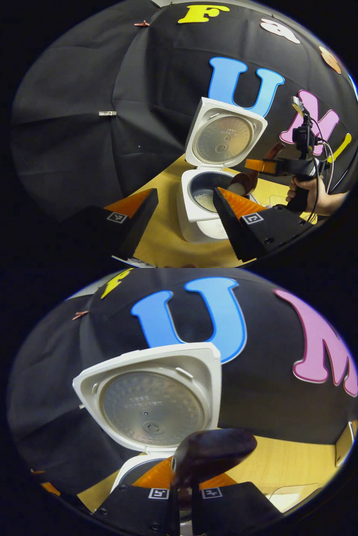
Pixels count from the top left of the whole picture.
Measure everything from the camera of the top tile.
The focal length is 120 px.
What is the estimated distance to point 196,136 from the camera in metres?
0.331

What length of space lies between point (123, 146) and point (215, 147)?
1.807ft

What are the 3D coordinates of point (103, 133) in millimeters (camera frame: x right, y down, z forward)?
(-407, -4, 552)

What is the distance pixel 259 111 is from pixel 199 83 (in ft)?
1.027

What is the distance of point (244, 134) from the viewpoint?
34.6 centimetres

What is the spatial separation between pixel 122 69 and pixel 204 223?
2.501 feet

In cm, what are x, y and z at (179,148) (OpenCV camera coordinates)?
(0.3, 10.7, 78.2)

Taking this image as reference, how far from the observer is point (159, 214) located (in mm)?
317

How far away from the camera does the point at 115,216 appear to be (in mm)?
62

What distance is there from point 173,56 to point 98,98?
17.52 inches

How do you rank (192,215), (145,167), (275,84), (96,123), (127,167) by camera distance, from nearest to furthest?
(192,215), (275,84), (96,123), (127,167), (145,167)

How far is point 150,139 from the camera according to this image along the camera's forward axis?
2.441ft

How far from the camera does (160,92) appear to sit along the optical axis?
62.2 centimetres

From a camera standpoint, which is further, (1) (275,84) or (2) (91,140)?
(2) (91,140)

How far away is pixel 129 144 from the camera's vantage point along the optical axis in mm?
703

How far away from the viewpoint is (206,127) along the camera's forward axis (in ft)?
1.052

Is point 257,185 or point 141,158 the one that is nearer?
point 257,185

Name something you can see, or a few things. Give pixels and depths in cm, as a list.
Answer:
- open rice cooker [205, 201]: 36.8 cm
